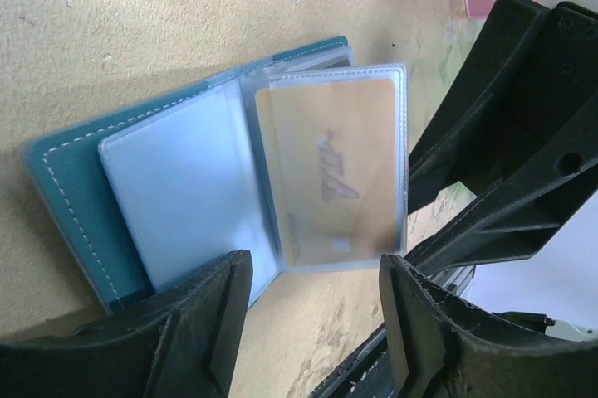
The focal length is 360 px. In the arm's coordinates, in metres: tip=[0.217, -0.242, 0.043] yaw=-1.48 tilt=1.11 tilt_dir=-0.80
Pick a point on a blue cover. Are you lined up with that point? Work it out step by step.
Blue cover: pixel (60, 155)
Spot straight below the gripper: (264, 246)
Gap right in the image ~ -0.075 m
Gap up in the image ~ 0.048 m
Image right, in the arm's axes = (cos(yaw), sin(yaw)) = (cos(-1.48), sin(-1.48)) = (0.091, -0.996)
Image up, in the arm's axes = (-sin(yaw), cos(yaw)) = (0.996, 0.091)
Move = gap right * image right + gap up * image up = -0.075 * (0.091, -0.996) + 0.048 * (0.996, 0.091) = (0.041, 0.079) m
Goal = tip + move = (0.217, -0.242) + (0.041, 0.079) = (0.258, -0.163) m
Distance to move = sqrt(0.041**2 + 0.079**2) = 0.089 m
Lined up (within 0.02 m)? 0.089 >= 0.02, so no
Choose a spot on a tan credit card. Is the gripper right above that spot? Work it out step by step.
Tan credit card: pixel (329, 120)
Spot straight below the gripper: (264, 246)
Gap right in the image ~ 0.000 m
Gap up in the image ~ 0.056 m
Image right, in the arm's axes = (cos(yaw), sin(yaw)) = (cos(-1.48), sin(-1.48)) = (0.091, -0.996)
Image up, in the arm's axes = (-sin(yaw), cos(yaw)) = (0.996, 0.091)
Move = gap right * image right + gap up * image up = 0.000 * (0.091, -0.996) + 0.056 * (0.996, 0.091) = (0.056, 0.005) m
Goal = tip + move = (0.217, -0.242) + (0.056, 0.005) = (0.273, -0.237) m
Distance to move = sqrt(0.056**2 + 0.005**2) = 0.056 m
Lined up (within 0.02 m)? 0.056 >= 0.02, so no
